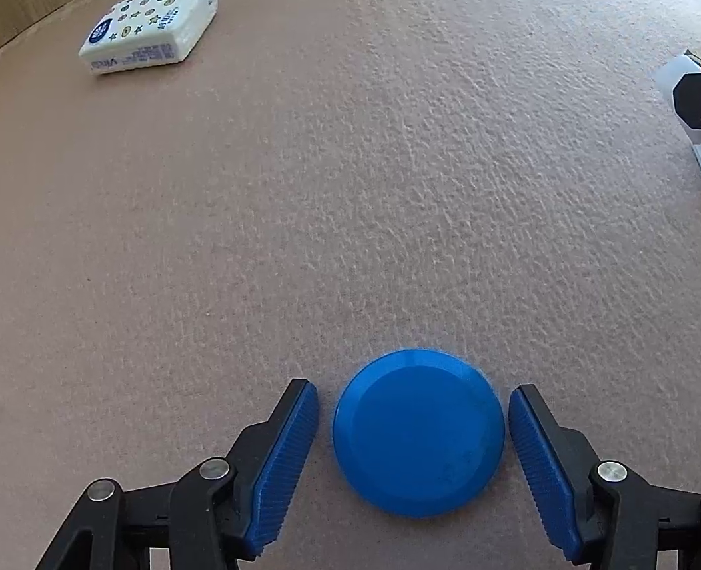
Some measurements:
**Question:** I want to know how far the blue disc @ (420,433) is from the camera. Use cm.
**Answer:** Approx. 10.8 cm

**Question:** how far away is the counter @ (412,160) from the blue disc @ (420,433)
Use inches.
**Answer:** Approx. 4.0 in

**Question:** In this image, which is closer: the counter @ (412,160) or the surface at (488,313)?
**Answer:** The surface at (488,313)

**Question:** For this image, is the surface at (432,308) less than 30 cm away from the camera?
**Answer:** Yes

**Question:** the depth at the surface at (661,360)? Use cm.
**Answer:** Approx. 12.0 cm

